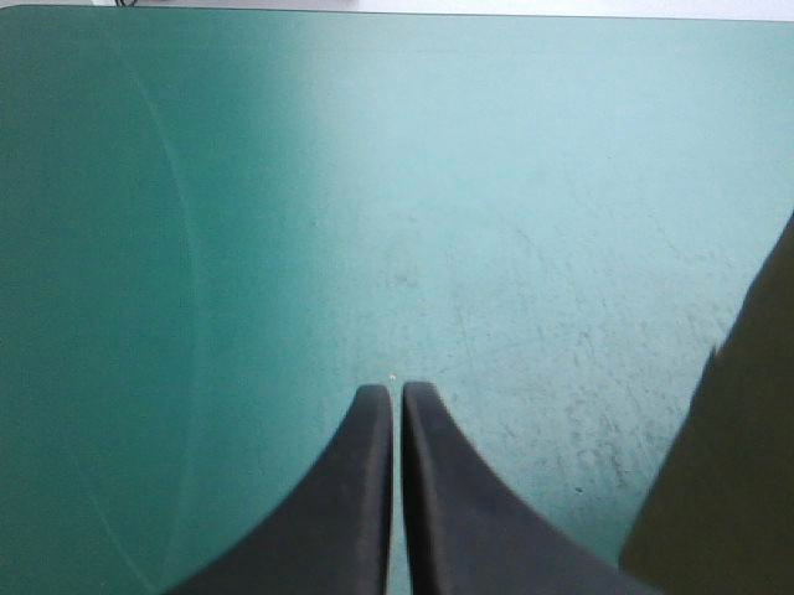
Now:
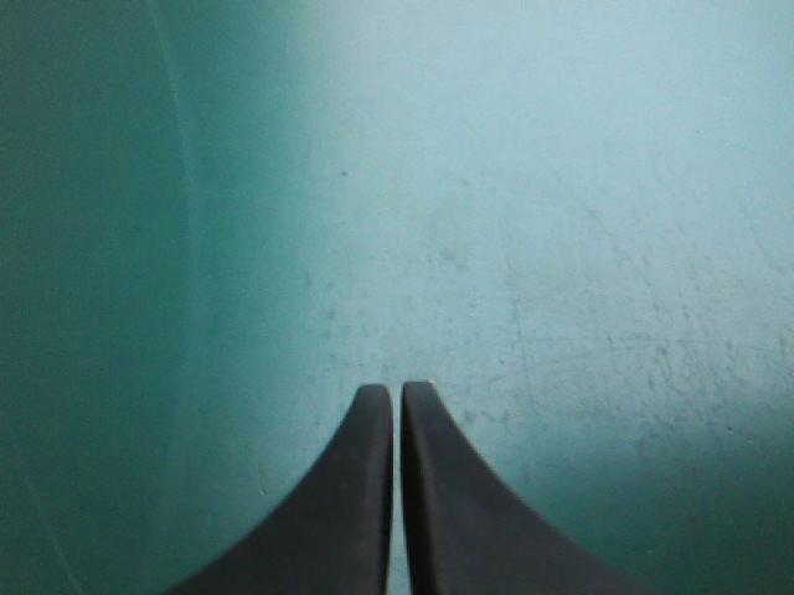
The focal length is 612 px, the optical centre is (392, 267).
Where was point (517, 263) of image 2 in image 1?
[459, 277]
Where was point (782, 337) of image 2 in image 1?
[690, 314]
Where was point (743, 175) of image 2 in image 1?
[650, 187]
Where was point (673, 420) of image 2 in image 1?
[596, 389]
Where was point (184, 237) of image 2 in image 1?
[189, 285]
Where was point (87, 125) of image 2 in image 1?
[111, 210]
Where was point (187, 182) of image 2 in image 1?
[190, 244]
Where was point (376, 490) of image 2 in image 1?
on the gripper
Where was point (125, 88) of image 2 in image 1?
[139, 179]
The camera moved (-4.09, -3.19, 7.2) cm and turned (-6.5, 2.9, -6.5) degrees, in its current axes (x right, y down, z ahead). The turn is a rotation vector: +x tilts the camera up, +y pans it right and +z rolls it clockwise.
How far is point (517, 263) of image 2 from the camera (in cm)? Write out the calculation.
Match in image 1: (459, 277)
Lens distortion: small
Without the rotation = (459, 277) rotated by (6.5, -2.9, 6.5) degrees = (430, 213)
Disparity in x = 430 − 517 = -87 px
Pixels from centre = 430 − 392 = 38 px
Depth = (focal length × move right − pixels from centre × move ahead) ÷ disparity = (612 × (-4.09) − 38 × 7.2) ÷ (-87) = (-2503.08 − 273.6) ÷ (-87) = -2776.68 ÷ (-87) = 31.9 cm
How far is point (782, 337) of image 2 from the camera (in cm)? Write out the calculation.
Match in image 1: (690, 314)
Lens distortion: small
Without the rotation = (690, 314) rotated by (6.5, -2.9, 6.5) degrees = (648, 275)
Disparity in x = 648 − 782 = -134 px
Pixels from centre = 648 − 392 = 256 px
Depth = (focal length × move right − pixels from centre × move ahead) ÷ disparity = (612 × (-4.09) − 256 × 7.2) ÷ (-134) = (-2503.08 − 1843.2) ÷ (-134) = -4346.28 ÷ (-134) = 32.4 cm
